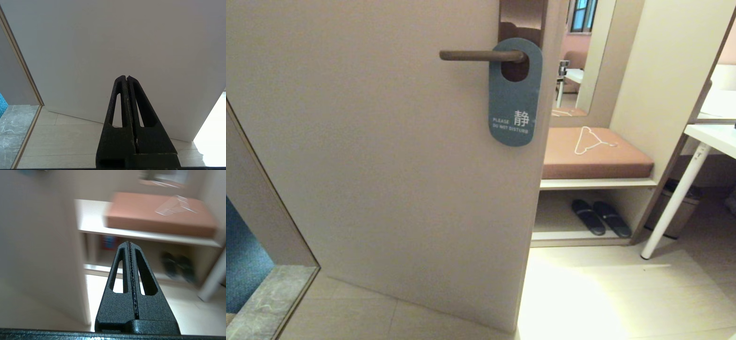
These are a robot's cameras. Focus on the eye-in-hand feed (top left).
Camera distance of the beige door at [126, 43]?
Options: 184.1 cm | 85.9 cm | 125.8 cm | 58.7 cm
58.7 cm
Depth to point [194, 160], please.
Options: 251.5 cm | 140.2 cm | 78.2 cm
78.2 cm
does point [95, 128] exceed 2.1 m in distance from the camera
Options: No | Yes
No
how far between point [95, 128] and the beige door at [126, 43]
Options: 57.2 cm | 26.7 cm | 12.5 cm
57.2 cm
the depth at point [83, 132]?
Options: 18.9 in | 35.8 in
35.8 in
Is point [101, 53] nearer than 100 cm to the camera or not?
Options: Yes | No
Yes
